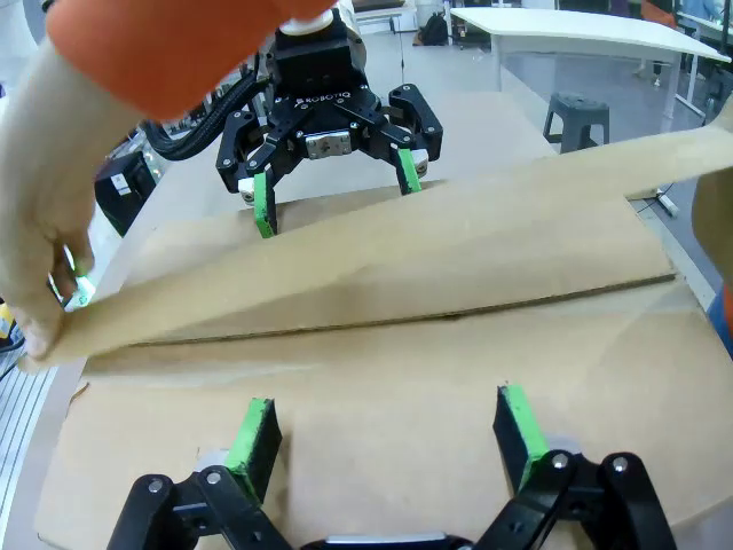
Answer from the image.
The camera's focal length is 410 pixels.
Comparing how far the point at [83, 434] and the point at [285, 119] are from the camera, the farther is the point at [285, 119].
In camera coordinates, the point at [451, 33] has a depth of 3808 mm.
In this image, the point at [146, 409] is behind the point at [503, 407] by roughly 63 mm.
